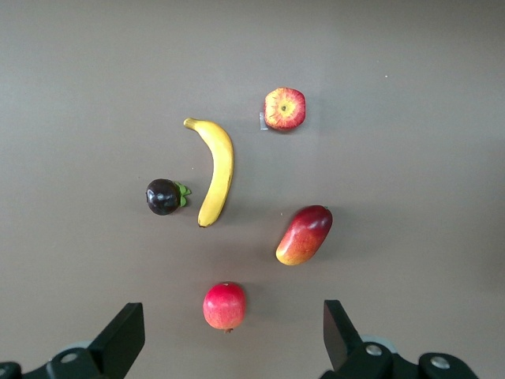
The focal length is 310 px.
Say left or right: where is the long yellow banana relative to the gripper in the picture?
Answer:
left
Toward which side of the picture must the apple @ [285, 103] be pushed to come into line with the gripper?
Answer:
left
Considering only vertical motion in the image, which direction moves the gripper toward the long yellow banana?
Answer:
up
